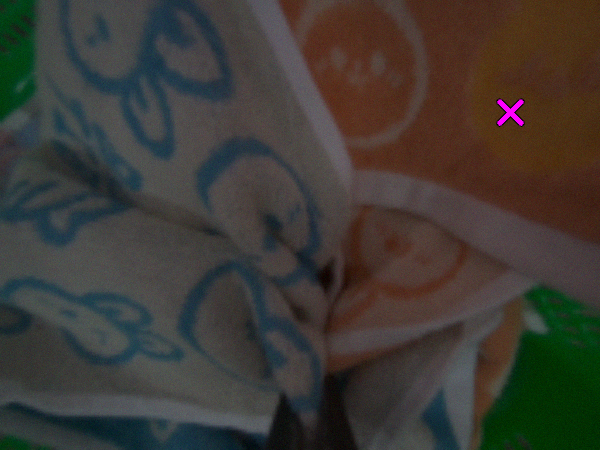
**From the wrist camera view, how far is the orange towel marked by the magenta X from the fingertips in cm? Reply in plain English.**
It's 9.5 centimetres.

